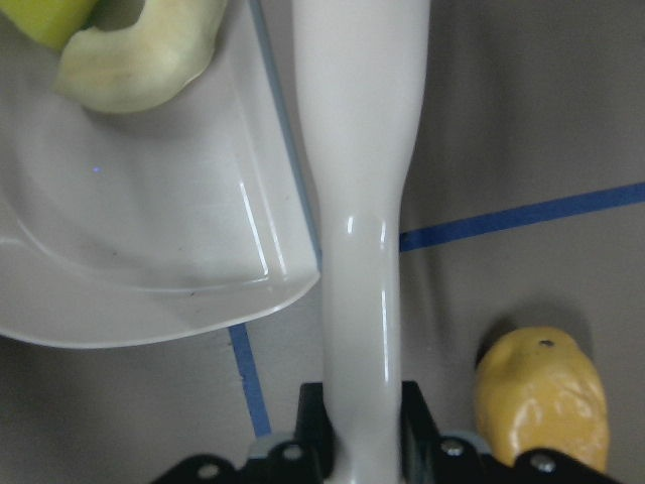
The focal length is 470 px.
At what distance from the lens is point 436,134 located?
234 mm

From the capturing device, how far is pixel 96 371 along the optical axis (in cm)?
26.7

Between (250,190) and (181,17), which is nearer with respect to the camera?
(181,17)

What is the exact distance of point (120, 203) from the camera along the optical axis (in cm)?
23.1

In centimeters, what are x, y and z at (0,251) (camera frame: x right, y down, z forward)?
(-16.2, 0.6, 22.9)

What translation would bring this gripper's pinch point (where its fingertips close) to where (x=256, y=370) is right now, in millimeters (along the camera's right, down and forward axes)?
(-51, 13, 99)

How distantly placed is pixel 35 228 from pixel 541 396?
0.254 m

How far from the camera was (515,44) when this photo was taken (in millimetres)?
225

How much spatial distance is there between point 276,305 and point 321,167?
0.112m

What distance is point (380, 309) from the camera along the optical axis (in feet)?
0.446

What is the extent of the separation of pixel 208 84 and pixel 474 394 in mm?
213

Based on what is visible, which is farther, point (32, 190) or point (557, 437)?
point (32, 190)

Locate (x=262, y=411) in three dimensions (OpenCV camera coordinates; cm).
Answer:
(-3.7, 9.7, 26.2)

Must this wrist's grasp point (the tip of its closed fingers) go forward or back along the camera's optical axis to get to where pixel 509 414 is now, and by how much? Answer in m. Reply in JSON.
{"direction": "forward", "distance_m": 0.051}

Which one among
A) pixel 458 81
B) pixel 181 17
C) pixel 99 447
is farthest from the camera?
pixel 99 447

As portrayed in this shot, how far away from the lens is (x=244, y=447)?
26.5cm

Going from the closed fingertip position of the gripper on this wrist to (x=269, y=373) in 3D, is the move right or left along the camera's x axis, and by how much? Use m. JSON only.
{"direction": "left", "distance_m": 0.043}

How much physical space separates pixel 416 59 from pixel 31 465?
1.017 feet

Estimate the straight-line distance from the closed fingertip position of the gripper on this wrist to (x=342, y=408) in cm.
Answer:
2.8

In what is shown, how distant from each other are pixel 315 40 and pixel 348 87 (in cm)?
1.6

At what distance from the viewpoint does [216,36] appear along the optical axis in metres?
0.214

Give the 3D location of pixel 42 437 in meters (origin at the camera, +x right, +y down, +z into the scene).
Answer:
(-0.169, 0.117, 0.273)

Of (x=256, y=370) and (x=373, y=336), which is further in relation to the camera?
(x=256, y=370)

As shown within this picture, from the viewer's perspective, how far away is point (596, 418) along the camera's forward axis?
206 mm

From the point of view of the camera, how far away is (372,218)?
137 millimetres

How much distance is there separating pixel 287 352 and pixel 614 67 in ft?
0.718

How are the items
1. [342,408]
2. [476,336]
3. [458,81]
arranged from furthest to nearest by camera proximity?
[476,336] → [458,81] → [342,408]
